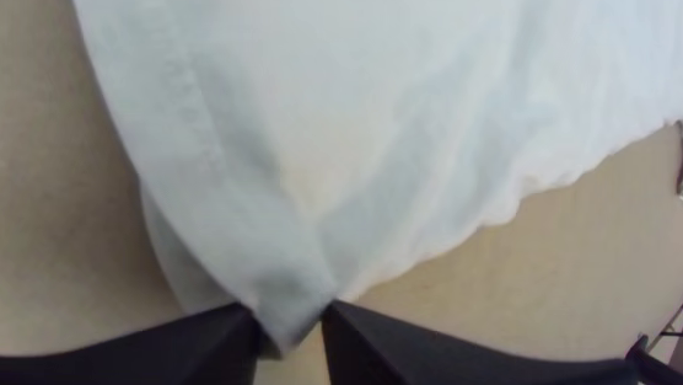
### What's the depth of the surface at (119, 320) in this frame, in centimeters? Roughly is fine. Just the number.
11

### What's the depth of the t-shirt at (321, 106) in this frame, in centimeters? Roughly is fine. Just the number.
13

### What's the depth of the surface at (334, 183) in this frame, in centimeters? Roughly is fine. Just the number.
13

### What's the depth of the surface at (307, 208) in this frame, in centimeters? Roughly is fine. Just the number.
13

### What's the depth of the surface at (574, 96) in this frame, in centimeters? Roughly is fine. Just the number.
18

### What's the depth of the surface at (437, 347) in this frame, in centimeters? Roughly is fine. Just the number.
7

